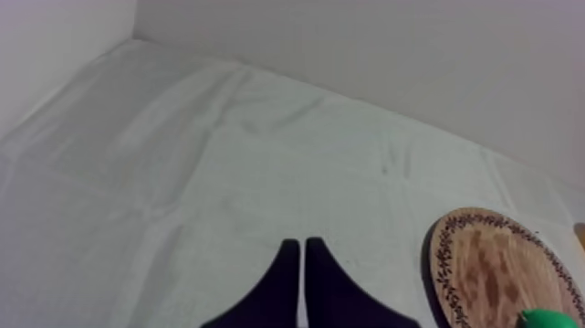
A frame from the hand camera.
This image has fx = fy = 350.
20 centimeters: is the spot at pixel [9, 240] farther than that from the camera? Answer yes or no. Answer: Yes
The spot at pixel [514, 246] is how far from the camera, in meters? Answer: 0.434 meters
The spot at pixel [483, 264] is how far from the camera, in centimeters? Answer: 38.6 centimeters
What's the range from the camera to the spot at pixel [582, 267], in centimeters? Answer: 45.5 centimeters
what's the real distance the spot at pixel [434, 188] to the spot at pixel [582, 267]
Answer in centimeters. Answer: 34.4 centimeters
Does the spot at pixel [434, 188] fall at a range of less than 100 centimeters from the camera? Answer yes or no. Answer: Yes
